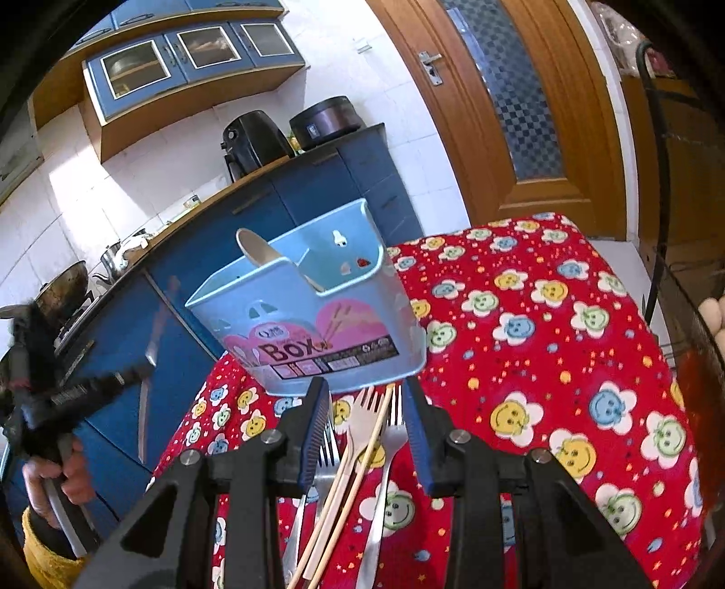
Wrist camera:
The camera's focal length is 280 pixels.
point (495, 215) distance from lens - 123.1 centimeters
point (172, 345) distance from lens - 57.4 centimeters
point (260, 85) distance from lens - 105.2 centimeters
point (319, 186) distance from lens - 93.3 centimeters
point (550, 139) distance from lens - 82.5 centimeters
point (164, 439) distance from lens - 53.5 centimeters
